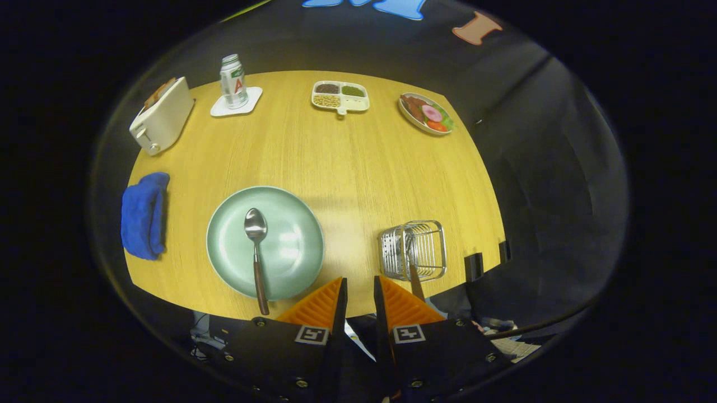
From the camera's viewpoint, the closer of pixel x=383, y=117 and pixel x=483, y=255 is pixel x=483, y=255.
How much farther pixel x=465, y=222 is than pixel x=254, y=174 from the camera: 12.2 centimeters.
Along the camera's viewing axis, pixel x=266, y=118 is 34.6 centimeters out.
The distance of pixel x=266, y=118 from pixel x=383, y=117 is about 32.3 centimeters.
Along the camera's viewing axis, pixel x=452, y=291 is 122.4 centimeters out.
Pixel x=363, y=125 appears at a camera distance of 43.4 centimeters.
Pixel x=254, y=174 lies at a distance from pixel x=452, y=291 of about 163.2 centimeters.
